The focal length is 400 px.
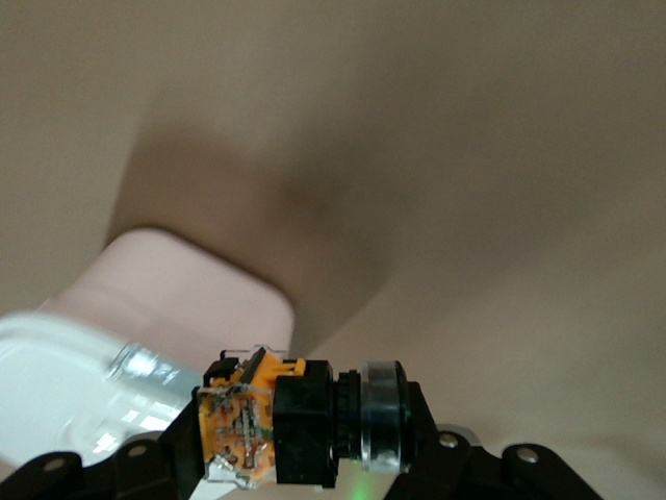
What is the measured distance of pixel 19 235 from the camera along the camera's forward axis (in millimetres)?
434

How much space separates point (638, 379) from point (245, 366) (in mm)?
476

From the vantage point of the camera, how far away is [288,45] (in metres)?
0.265

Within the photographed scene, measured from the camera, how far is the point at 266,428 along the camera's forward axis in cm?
12.3

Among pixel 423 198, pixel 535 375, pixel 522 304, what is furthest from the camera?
pixel 535 375

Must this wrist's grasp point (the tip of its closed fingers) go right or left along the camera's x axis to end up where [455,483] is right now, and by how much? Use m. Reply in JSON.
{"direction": "right", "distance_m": 0.038}

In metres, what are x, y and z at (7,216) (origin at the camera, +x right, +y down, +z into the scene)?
(-0.342, -0.037, 0.416)

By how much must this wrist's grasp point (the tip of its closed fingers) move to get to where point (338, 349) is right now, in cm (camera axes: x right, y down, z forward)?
(1.5, 5.6, 31.5)

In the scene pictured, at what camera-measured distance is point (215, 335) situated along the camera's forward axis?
1.099ft

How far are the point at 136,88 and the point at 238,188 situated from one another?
0.106 m

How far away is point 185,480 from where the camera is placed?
0.119 m

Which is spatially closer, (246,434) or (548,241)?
(246,434)

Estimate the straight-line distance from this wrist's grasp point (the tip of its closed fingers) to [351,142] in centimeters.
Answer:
20.1

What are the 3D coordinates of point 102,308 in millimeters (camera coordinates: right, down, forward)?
(-171, 42, 294)

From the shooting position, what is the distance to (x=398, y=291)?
0.400 meters

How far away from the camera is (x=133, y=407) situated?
31.2 cm

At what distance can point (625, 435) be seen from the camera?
503 mm

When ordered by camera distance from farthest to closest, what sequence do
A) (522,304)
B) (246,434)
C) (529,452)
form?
(522,304) → (246,434) → (529,452)

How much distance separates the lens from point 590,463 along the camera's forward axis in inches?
22.04

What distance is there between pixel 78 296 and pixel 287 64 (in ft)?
0.751

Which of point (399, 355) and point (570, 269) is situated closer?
point (570, 269)

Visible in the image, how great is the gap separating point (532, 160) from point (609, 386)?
316 millimetres

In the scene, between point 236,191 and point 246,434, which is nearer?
point 246,434

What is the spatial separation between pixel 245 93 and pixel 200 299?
177 mm

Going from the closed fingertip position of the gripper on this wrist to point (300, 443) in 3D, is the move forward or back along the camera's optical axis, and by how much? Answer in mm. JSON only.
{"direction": "back", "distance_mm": 43}

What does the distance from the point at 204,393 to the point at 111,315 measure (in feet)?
0.669

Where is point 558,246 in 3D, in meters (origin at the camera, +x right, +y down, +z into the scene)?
(0.187, -0.004, 0.336)
